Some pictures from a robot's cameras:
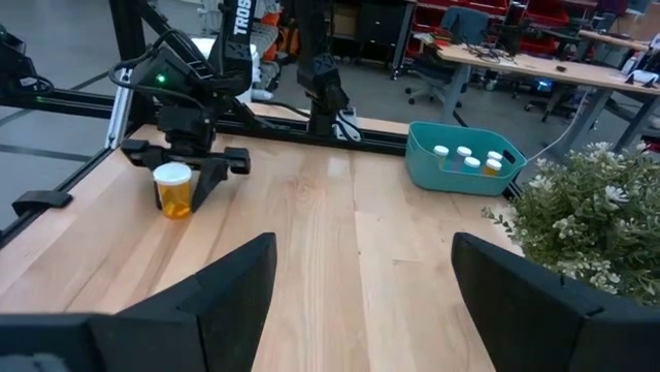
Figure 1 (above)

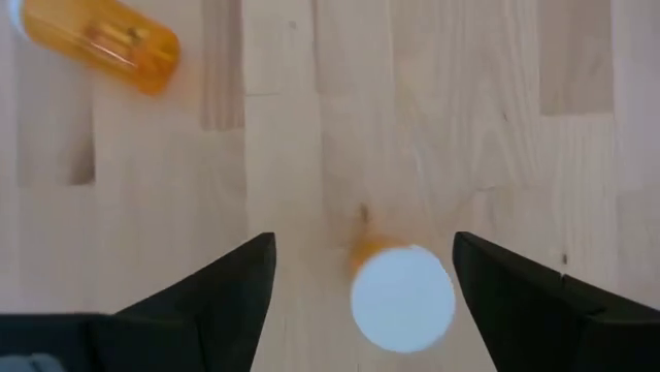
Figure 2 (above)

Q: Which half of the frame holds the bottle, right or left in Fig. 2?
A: Left.
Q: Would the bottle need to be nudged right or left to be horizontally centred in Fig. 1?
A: Left.
